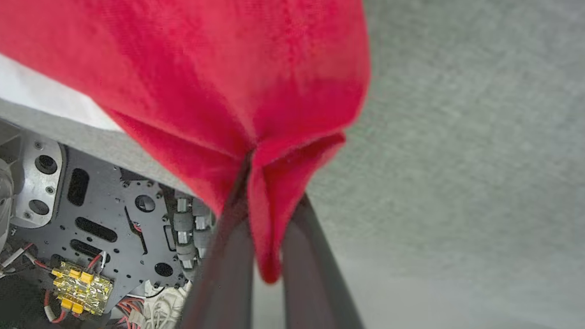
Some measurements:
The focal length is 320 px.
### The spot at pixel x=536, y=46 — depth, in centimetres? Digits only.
8.6

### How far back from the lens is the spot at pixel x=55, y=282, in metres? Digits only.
0.356

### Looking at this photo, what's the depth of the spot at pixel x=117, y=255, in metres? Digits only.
0.340

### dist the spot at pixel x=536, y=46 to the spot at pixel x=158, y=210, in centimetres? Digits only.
30.6

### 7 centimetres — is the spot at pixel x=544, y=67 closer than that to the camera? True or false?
False.

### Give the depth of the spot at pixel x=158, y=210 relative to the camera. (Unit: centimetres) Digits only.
30.4

